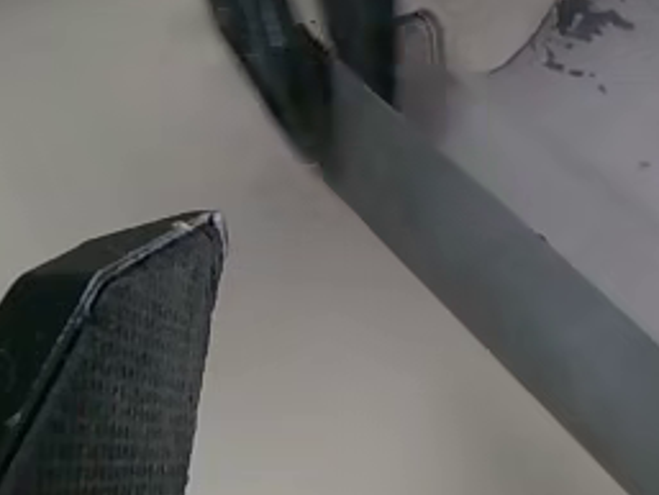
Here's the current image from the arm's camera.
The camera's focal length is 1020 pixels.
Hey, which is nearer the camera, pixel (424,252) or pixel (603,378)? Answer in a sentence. Of pixel (424,252) and pixel (603,378), the lower depth value goes to pixel (603,378).
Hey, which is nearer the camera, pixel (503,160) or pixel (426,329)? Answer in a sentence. Of pixel (503,160) and pixel (426,329), the lower depth value goes to pixel (426,329).
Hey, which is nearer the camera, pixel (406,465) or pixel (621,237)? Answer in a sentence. Of pixel (406,465) and pixel (621,237), the lower depth value goes to pixel (406,465).
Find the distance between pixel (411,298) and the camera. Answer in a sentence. From the viewpoint of this photo, pixel (411,298) is 0.242 m away.
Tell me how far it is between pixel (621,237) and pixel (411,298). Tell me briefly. Straight-line distance, pixel (621,237) to pixel (411,298): 0.060 m.
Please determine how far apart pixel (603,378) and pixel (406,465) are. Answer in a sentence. The direct distance between pixel (603,378) and pixel (406,465) works out to 0.044 m.
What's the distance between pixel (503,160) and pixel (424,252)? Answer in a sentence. Measured point to point, pixel (503,160) and pixel (424,252) are 0.049 m apart.
